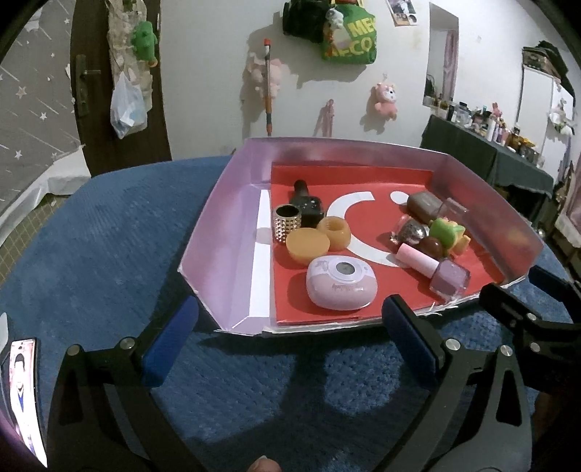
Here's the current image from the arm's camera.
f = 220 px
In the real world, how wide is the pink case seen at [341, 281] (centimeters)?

Close to 5.0 cm.

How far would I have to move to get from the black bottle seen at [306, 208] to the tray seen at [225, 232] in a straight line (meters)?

My estimate is 0.089 m.

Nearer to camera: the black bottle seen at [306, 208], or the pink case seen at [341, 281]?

It's the pink case.

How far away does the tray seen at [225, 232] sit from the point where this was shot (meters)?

Roughly 0.177 m from the viewpoint.

